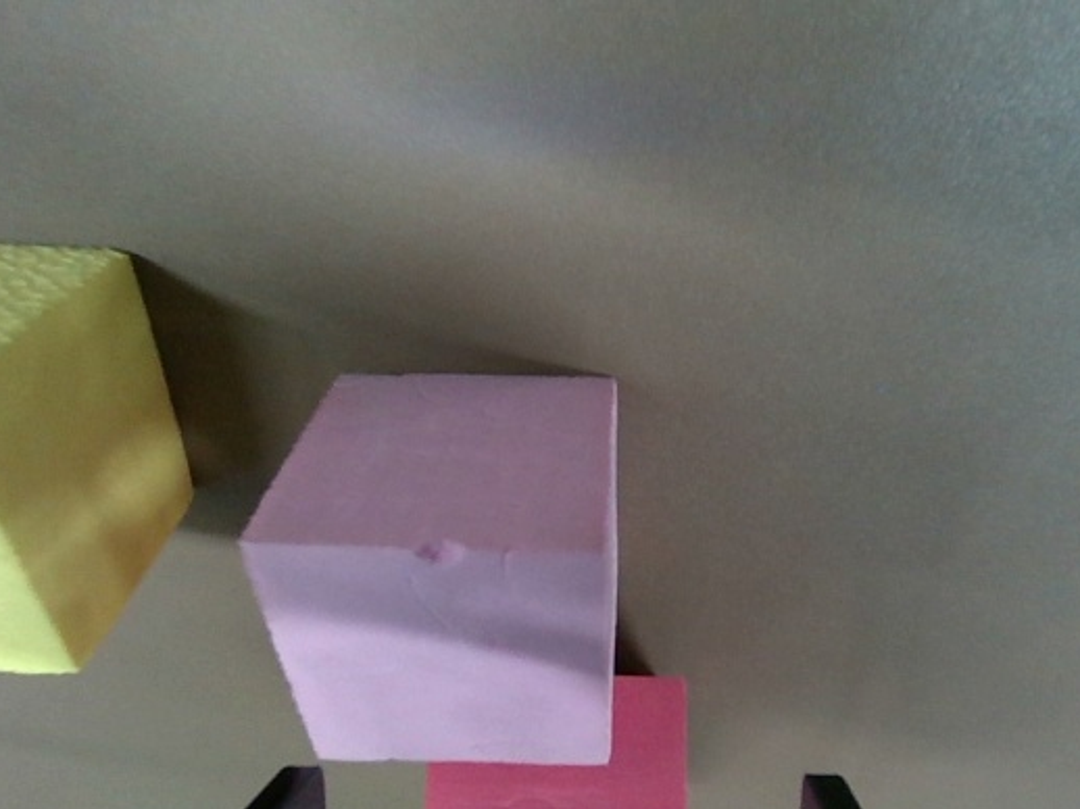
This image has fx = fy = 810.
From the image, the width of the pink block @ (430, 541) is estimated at 6.3 cm.
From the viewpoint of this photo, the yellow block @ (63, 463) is 14.6 cm away.
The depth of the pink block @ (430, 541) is 13.5 cm.
